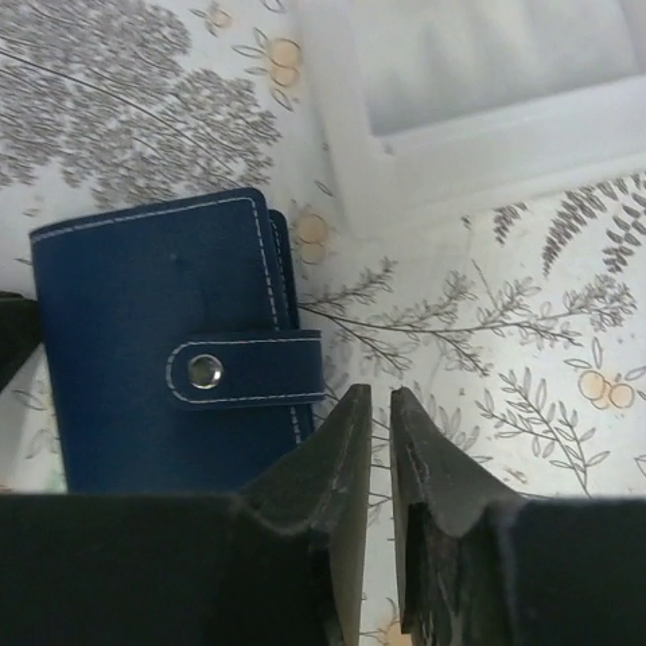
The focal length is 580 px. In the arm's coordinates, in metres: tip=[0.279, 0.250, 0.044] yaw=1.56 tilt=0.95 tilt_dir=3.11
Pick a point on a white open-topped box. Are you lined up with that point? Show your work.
White open-topped box: at (470, 97)
Going straight down, the gripper lands at: (378, 395)
Offset right in the image: about 0.031 m
Offset up in the image: about 0.097 m
Image right, in the arm's axes = (cos(yaw), sin(yaw)) = (cos(1.56), sin(1.56)) = (0.011, 1.000)
Image up, in the arm's axes = (-sin(yaw), cos(yaw)) = (-1.000, 0.011)
Move = offset right * image right + offset up * image up = 0.031 * (0.011, 1.000) + 0.097 * (-1.000, 0.011) = (-0.097, 0.032) m
Goal = tip + move = (0.279, 0.250) + (-0.097, 0.032) = (0.182, 0.282) m
Length of the move = sqrt((-0.097)^2 + 0.032^2) = 0.102 m
Lined up (within 0.02 m)? 0.102 >= 0.02, so no
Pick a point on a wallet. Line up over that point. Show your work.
Wallet: at (185, 357)
Going straight down, the gripper lands at: (378, 395)
Offset right in the image: about -0.053 m
Offset up in the image: about 0.011 m
Image right, in the arm's axes = (cos(yaw), sin(yaw)) = (cos(1.56), sin(1.56)) = (0.011, 1.000)
Image up, in the arm's axes = (-sin(yaw), cos(yaw)) = (-1.000, 0.011)
Move = offset right * image right + offset up * image up = -0.053 * (0.011, 1.000) + 0.011 * (-1.000, 0.011) = (-0.012, -0.053) m
Goal = tip + move = (0.279, 0.250) + (-0.012, -0.053) = (0.267, 0.197) m
Length of the move = sqrt((-0.012)^2 + (-0.053)^2) = 0.054 m
Already lined up (within 0.02 m)? 0.054 >= 0.02, so no
